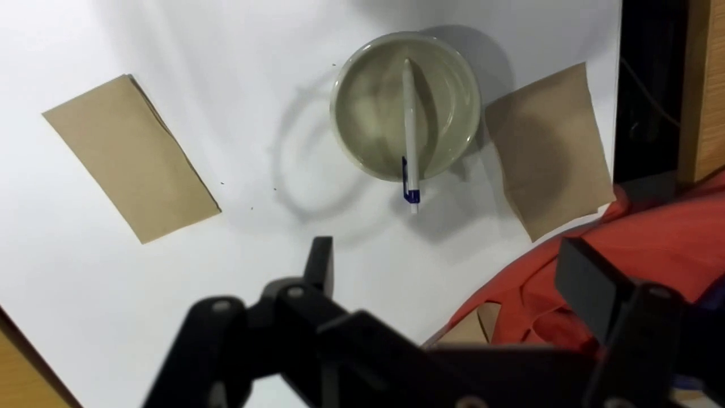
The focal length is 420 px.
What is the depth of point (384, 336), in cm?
9.1
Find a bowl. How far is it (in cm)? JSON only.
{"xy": [366, 103], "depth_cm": 41.5}
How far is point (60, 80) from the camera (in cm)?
40.0
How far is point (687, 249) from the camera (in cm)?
44.1
